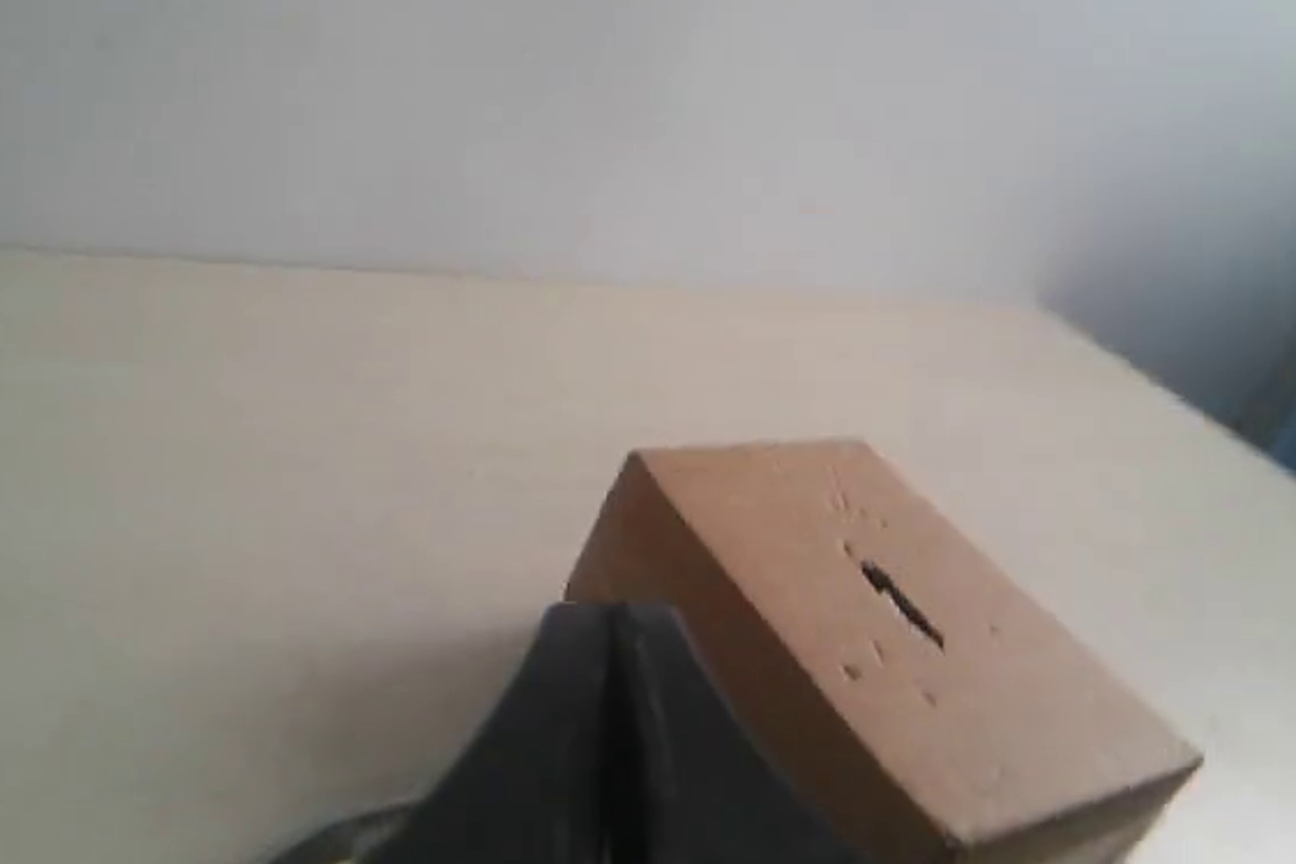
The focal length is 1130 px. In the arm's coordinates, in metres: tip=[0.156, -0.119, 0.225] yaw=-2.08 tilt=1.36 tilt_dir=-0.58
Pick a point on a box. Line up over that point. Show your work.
Box: at (960, 678)
Where the gripper would land: below the image
Gap right in the image ≈ 0.174 m
Gap up in the image ≈ 0.187 m
Image right, in the arm's axes = (cos(yaw), sin(yaw)) = (cos(-2.08), sin(-2.08)) = (-0.487, -0.873)
Image up, in the arm's axes = (-sin(yaw), cos(yaw)) = (0.873, -0.487)
Move = gap right × image right + gap up × image up = 0.174 × (-0.487, -0.873) + 0.187 × (0.873, -0.487) = (0.079, -0.243) m
Target = tip + move = (0.156, -0.119) + (0.079, -0.243) = (0.235, -0.362) m
Length of the move = √(0.079² + (-0.243)²) = 0.256 m
Lined up before moving (within 0.02 m)? 0.256 ≥ 0.02, so no
